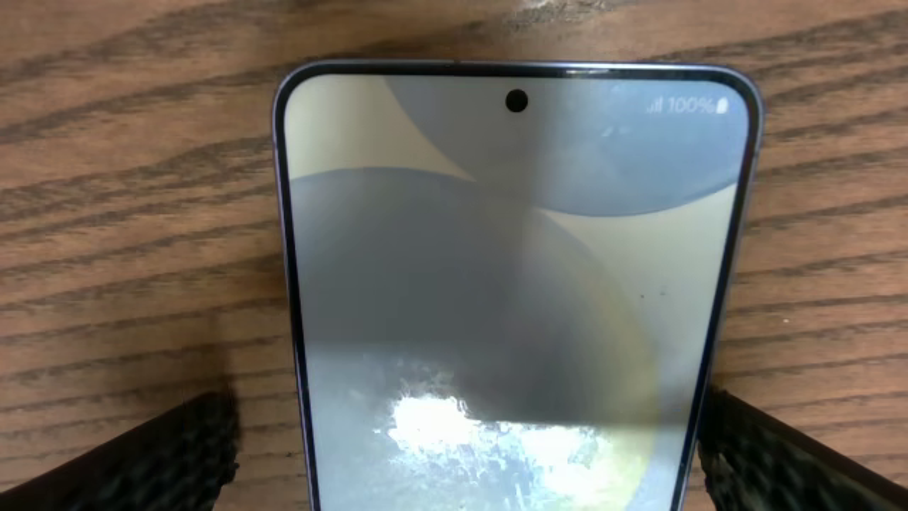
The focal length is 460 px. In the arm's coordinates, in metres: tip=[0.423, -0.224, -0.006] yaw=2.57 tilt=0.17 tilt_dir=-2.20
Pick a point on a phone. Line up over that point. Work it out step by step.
Phone: at (512, 193)
Going straight down, the gripper lands at: (450, 419)
Gap right in the picture ≈ 0.011 m
Gap up in the picture ≈ 0.048 m
Picture right, in the arm's axes = (cos(yaw), sin(yaw)) = (cos(2.57), sin(2.57)) = (-0.841, 0.541)
Picture up, in the arm's axes = (-sin(yaw), cos(yaw)) = (-0.541, -0.841)
Move = gap right · picture right + gap up · picture up = 0.011 · (-0.841, 0.541) + 0.048 · (-0.541, -0.841) = (-0.035, -0.034) m
New position = tip + move = (0.423, -0.224) + (-0.035, -0.034) = (0.388, -0.258) m
Length of the move = √((-0.035)² + (-0.034)²) = 0.049 m
Lined up before the move (within 0.02 m)? 0.049 ≥ 0.02, so no
